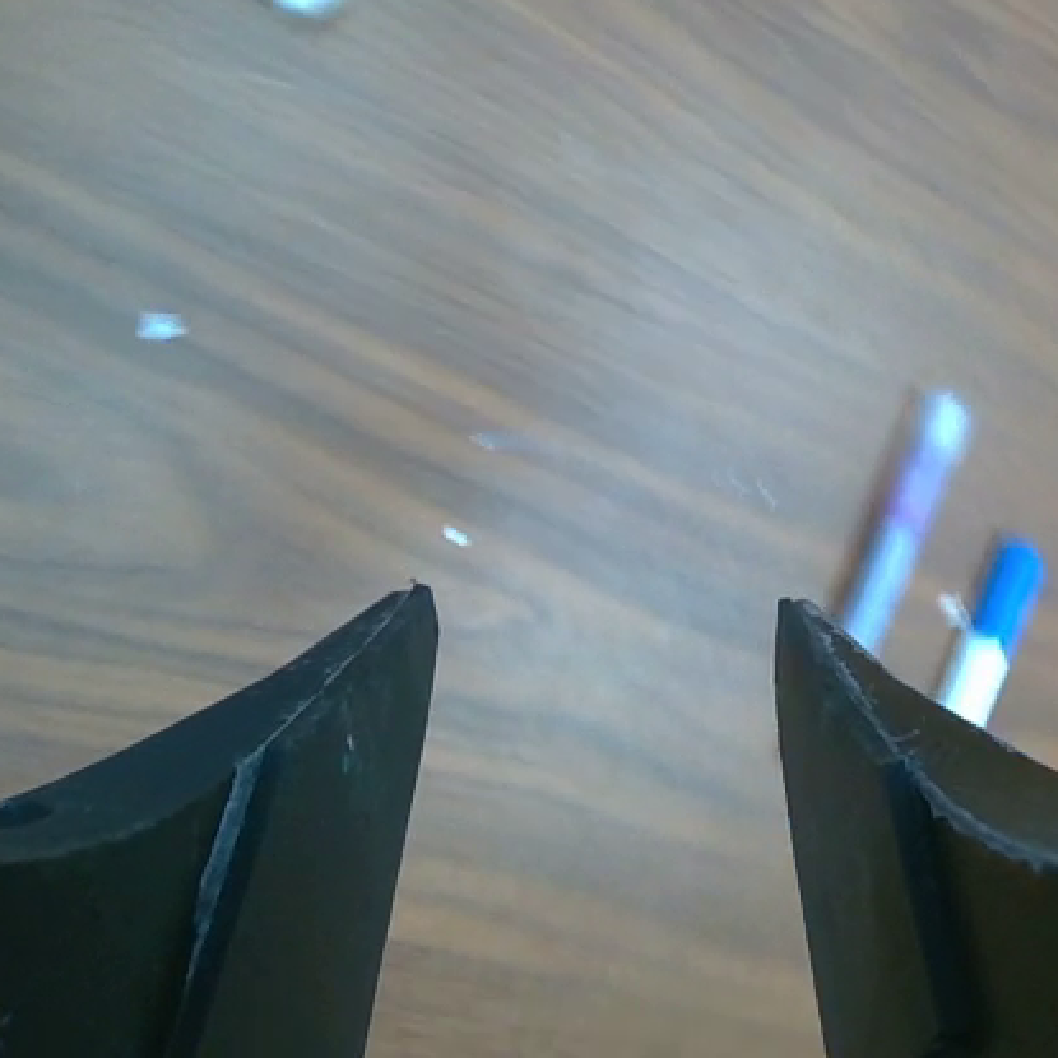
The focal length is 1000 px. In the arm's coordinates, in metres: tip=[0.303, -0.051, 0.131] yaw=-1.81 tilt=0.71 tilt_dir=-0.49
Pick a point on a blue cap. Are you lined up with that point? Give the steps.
Blue cap: pixel (1010, 587)
Where the gripper would land if lowered vertically: (521, 478)
Error right in the picture ≈ 0.145 m
Error up in the picture ≈ -0.037 m
Picture right, in the arm's axes = (cos(yaw), sin(yaw)) = (cos(-1.81), sin(-1.81)) = (-0.237, -0.972)
Picture up, in the arm's axes = (-sin(yaw), cos(yaw)) = (0.972, -0.237)
Move = error right × picture right + error up × picture up = 0.145 × (-0.237, -0.972) + (-0.037) × (0.972, -0.237) = (-0.070, -0.132) m
Goal = tip + move = (0.303, -0.051) + (-0.070, -0.132) = (0.233, -0.183) m
Length of the move = √((-0.070)² + (-0.132)²) = 0.149 m
Lined up (within 0.02 m)? 0.149 ≥ 0.02, so no
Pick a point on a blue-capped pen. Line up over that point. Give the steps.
Blue-capped pen: pixel (982, 656)
Where the gripper would land if lowered vertically: (521, 478)
Error right in the picture ≈ 0.137 m
Error up in the picture ≈ -0.058 m
Picture right, in the arm's axes = (cos(yaw), sin(yaw)) = (cos(-1.81), sin(-1.81)) = (-0.237, -0.972)
Picture up, in the arm's axes = (-sin(yaw), cos(yaw)) = (0.972, -0.237)
Move = error right × picture right + error up × picture up = 0.137 × (-0.237, -0.972) + (-0.058) × (0.972, -0.237) = (-0.089, -0.119) m
Goal = tip + move = (0.303, -0.051) + (-0.089, -0.119) = (0.214, -0.170) m
Length of the move = √((-0.089)² + (-0.119)²) = 0.149 m
Lined up to begin with (within 0.02 m)? 0.149 ≥ 0.02, so no
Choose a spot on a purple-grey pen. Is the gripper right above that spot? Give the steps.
Purple-grey pen: pixel (936, 447)
Where the gripper would land if lowered vertically: (521, 478)
Error right in the picture ≈ 0.116 m
Error up in the picture ≈ 0.007 m
Picture right, in the arm's axes = (cos(yaw), sin(yaw)) = (cos(-1.81), sin(-1.81)) = (-0.237, -0.972)
Picture up, in the arm's axes = (-sin(yaw), cos(yaw)) = (0.972, -0.237)
Move = error right × picture right + error up × picture up = 0.116 × (-0.237, -0.972) + 0.007 × (0.972, -0.237) = (-0.021, -0.114) m
Goal = tip + move = (0.303, -0.051) + (-0.021, -0.114) = (0.282, -0.165) m
Length of the move = √((-0.021)² + (-0.114)²) = 0.116 m
Lined up (within 0.02 m)? 0.116 ≥ 0.02, so no
